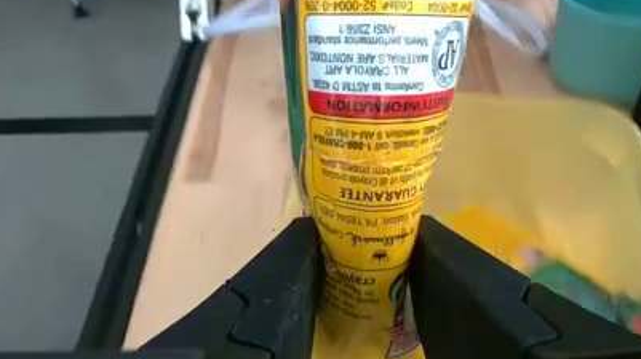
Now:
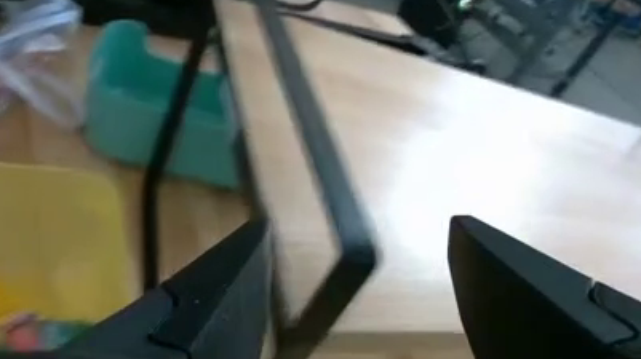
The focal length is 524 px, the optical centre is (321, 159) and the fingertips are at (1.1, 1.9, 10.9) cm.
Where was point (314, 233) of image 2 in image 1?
out of view
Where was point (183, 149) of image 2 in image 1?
out of view
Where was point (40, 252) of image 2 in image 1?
[530, 198]
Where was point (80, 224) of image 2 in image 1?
[580, 168]
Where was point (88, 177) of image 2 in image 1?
[597, 111]
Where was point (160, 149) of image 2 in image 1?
out of view
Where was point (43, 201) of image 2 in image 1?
[537, 140]
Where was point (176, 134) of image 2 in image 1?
out of view
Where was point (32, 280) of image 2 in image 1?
[522, 227]
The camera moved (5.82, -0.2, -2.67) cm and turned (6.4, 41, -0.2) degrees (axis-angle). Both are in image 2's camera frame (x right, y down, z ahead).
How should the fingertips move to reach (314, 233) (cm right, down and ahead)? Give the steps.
Same point in image 1: out of view, so can't triangulate
Depth by eye ≈ 15.6 cm
Right of the camera = (x − centre x) × depth / focal length = (314 − 321) × 15.6 / 524 = -0.2 cm
Down from the camera = (y − centre y) × depth / focal length = (233 − 159) × 15.6 / 524 = 2.2 cm
Offset = (right, down, depth) − fingertips = (-0.2, 2.2, 15.6) − (1.1, 1.9, 10.9) = (-1.3, 0.3, 4.7) cm
If I closed now, would that point be between the fingertips? no
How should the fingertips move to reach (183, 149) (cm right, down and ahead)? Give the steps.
Same point in image 1: out of view, so can't triangulate
Depth by eye ≈ 35.1 cm
Right of the camera = (x − centre x) × depth / focal length = (183 − 321) × 35.1 / 524 = -9.2 cm
Down from the camera = (y − centre y) × depth / focal length = (149 − 159) × 35.1 / 524 = -0.7 cm
Offset = (right, down, depth) − fingertips = (-9.2, -0.7, 35.1) − (1.1, 1.9, 10.9) = (-10.3, -2.6, 24.2) cm
If I closed now, would that point be between the fingertips? no
